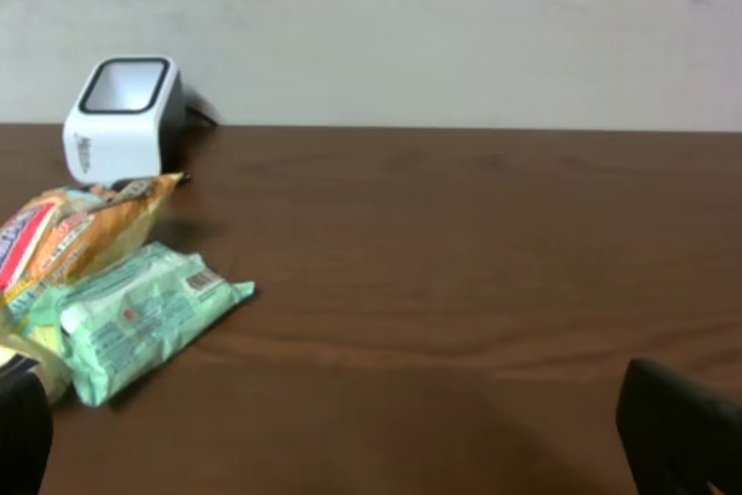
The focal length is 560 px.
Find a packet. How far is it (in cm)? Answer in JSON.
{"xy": [137, 310], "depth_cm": 31.5}
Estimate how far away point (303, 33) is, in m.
0.568
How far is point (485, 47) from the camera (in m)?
0.558
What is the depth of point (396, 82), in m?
0.585
